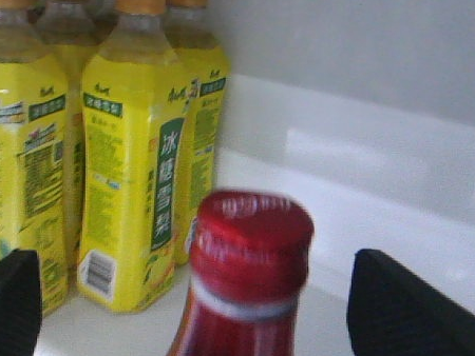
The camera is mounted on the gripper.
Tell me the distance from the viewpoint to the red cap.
0.114 m.
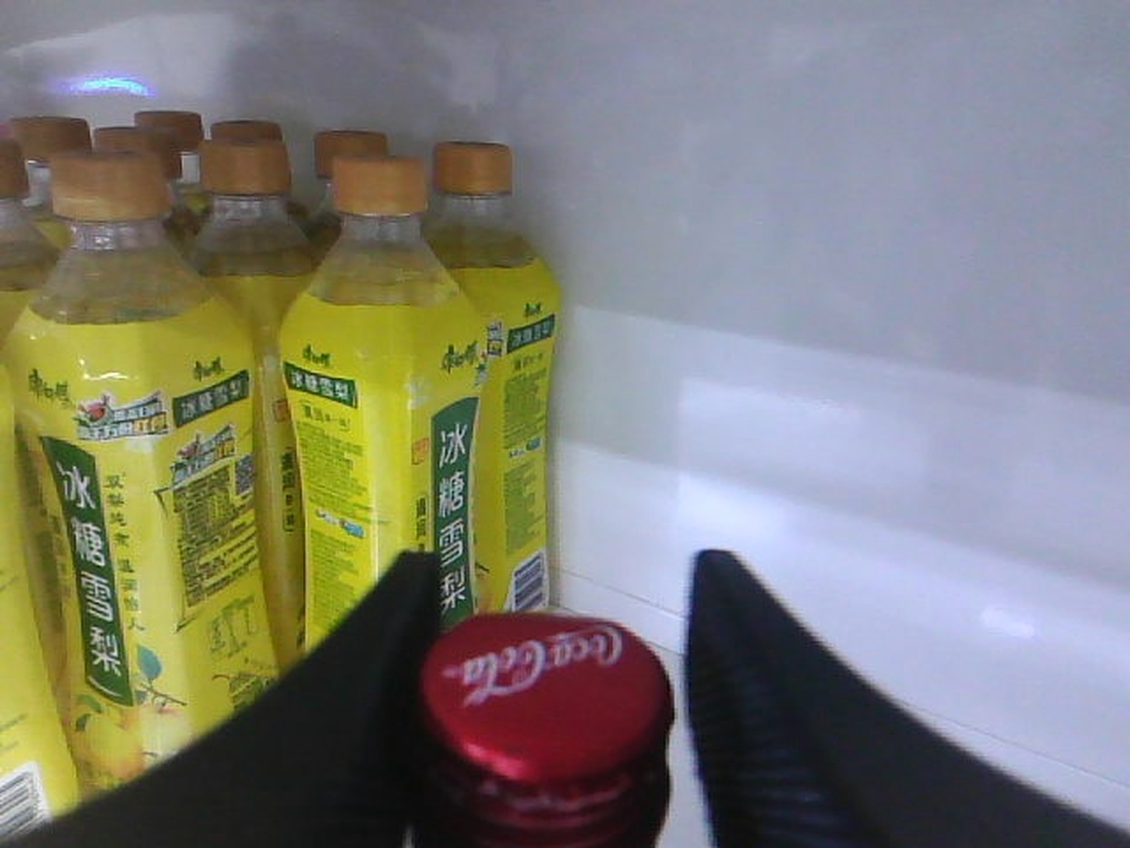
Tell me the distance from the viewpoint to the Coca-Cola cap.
0.095 m.
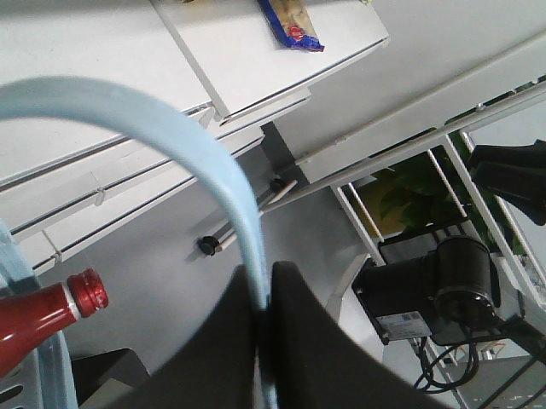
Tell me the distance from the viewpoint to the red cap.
0.276 m.
